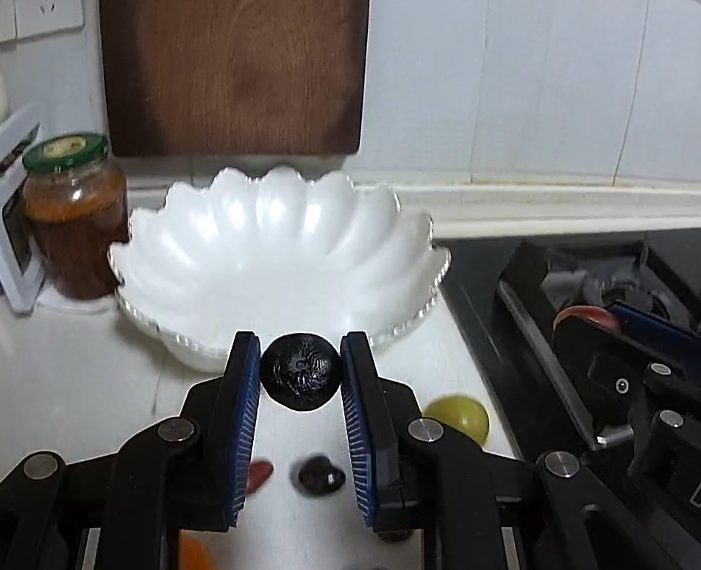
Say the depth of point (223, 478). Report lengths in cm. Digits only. 6.9
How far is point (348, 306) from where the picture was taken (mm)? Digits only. 407
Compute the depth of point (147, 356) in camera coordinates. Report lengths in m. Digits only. 0.345
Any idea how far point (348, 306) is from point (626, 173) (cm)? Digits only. 49.2
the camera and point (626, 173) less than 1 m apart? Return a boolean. true
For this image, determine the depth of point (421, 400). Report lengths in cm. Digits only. 33.6
